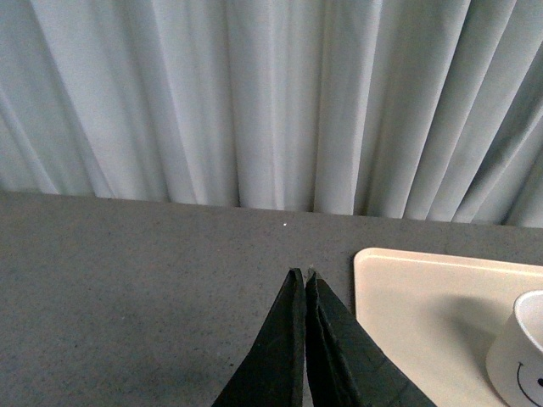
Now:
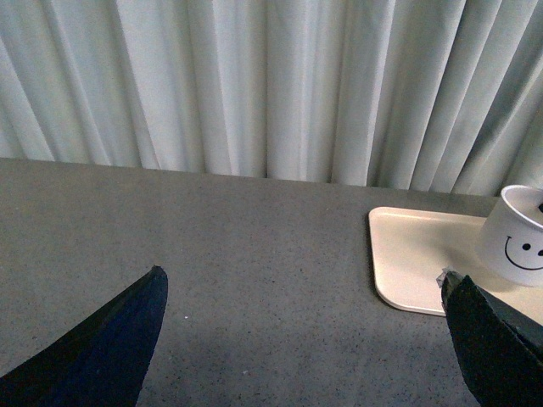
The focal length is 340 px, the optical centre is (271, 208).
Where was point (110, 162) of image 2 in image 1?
[58, 190]
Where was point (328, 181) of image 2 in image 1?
[310, 208]
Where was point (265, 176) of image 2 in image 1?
[237, 205]
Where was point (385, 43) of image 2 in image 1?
[371, 50]
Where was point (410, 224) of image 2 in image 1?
[404, 269]
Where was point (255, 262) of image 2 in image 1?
[209, 333]
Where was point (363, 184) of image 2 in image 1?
[349, 212]
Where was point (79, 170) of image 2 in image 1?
[20, 199]
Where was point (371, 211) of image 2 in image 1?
[357, 254]
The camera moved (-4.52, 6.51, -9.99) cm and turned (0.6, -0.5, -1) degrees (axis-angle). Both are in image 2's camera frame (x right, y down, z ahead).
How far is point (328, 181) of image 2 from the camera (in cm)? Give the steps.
Match in image 1: (310, 208)
Lens distortion: small
With the camera's turn undone = (310, 208) rotated by (-0.6, 0.5, 1) degrees = (313, 212)
Disparity in y = 212 − 181 = 31 px
Pixels from centre = 212 − 208 = 4 px
Depth = (focal length × move down − pixels from centre × move ahead) / disparity = (340 × 6.51 − 4 × (-9.99)) / 31 = (2213.4 − (-39.96)) / 31 = 2253.36 / 31 = 72.7 cm
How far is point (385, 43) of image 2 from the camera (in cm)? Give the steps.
Match in image 1: (371, 50)
Lens distortion: small
With the camera's turn undone = (371, 50) rotated by (-0.6, 0.5, 1) degrees = (376, 56)
Disparity in y = 56 − 43 = 13 px
Pixels from centre = 56 − 208 = -152 px
Depth = (focal length × move down − pixels from centre × move ahead) / disparity = (340 × 6.51 − (-152) × (-9.99)) / 13 = (2213.4 − 1518.48) / 13 = 694.92 / 13 = 53.5 cm
